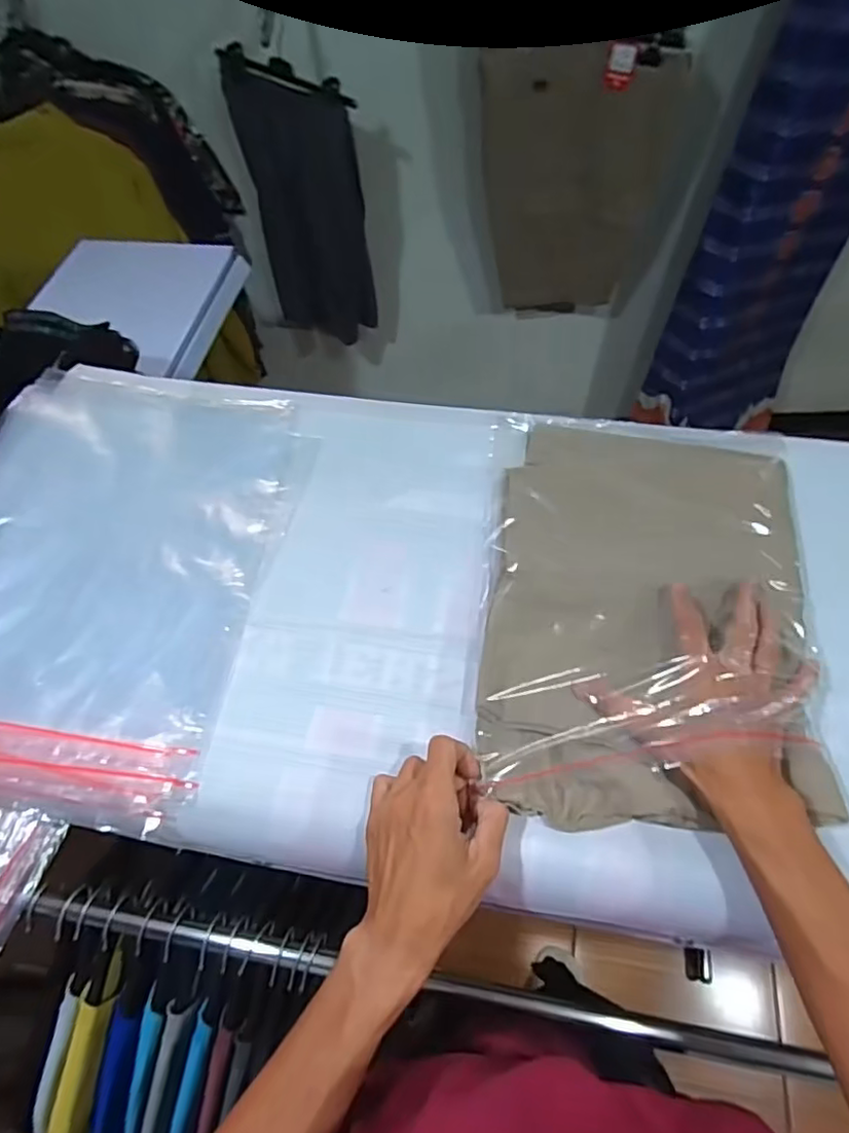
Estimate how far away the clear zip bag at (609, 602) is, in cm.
55.0
